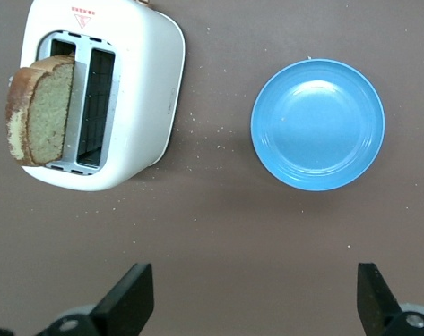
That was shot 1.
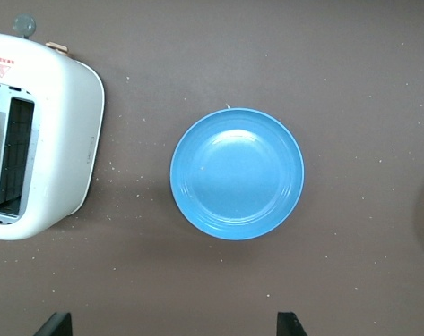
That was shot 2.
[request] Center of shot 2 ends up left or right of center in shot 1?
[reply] right
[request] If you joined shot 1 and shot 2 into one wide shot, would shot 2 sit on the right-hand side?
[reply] yes
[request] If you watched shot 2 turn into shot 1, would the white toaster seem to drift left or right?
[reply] right
